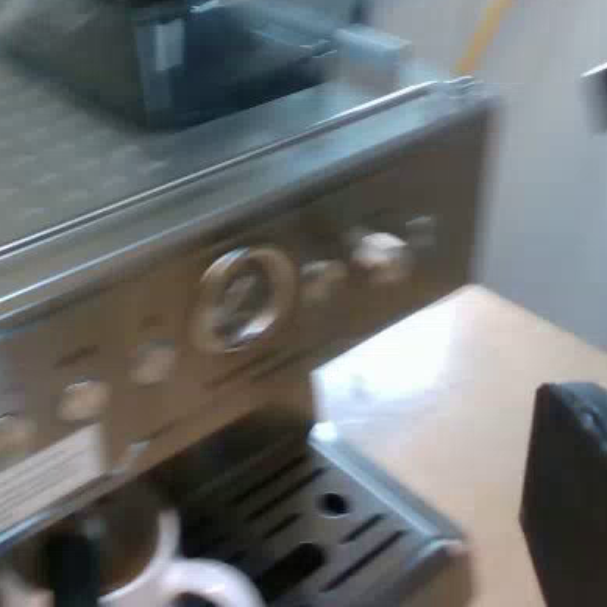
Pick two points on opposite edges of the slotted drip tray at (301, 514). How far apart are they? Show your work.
Real size ≈ 15.1 cm
Edges: (181, 516), (440, 516)
Apparent size = 440 − 181 = 259 px
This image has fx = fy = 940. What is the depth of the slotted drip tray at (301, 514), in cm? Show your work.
Distance = focal length × real size / apparent size = 940 × 15.1 / 259 = 54.8 cm
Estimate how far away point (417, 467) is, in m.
0.666
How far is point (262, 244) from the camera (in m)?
0.344
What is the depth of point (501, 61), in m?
1.537
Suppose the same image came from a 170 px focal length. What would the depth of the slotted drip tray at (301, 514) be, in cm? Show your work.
Distance = focal length × real size / apparent size = 170 × 15.1 / 259 = 9.9 cm
